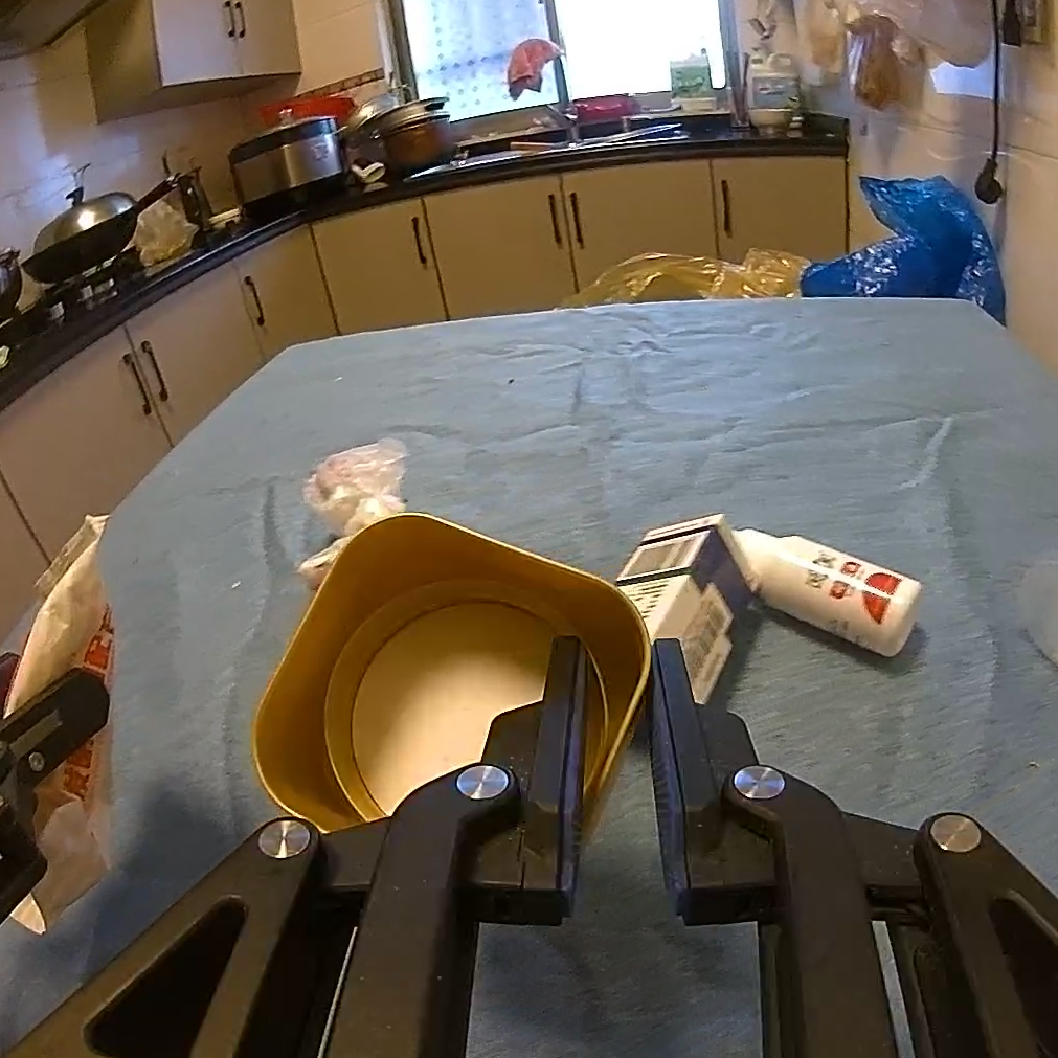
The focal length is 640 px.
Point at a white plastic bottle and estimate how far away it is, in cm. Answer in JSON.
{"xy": [858, 600], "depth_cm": 21.6}
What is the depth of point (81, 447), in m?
0.844
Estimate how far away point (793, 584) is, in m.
0.232
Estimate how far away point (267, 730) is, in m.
0.110
